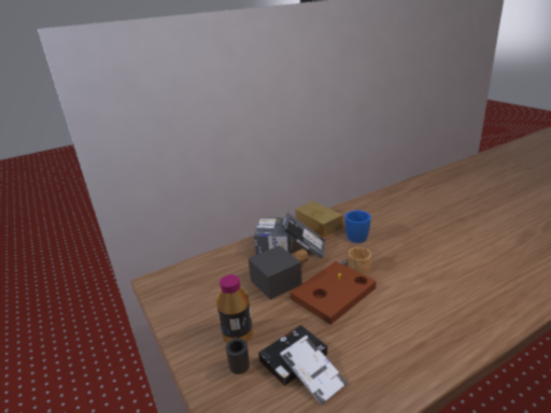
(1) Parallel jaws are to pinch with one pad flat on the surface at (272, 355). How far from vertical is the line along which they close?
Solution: around 0°
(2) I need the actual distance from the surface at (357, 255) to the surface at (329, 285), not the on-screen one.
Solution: around 11.4 cm
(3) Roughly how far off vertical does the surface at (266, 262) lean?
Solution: around 90°
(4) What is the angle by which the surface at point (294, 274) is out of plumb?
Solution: around 0°
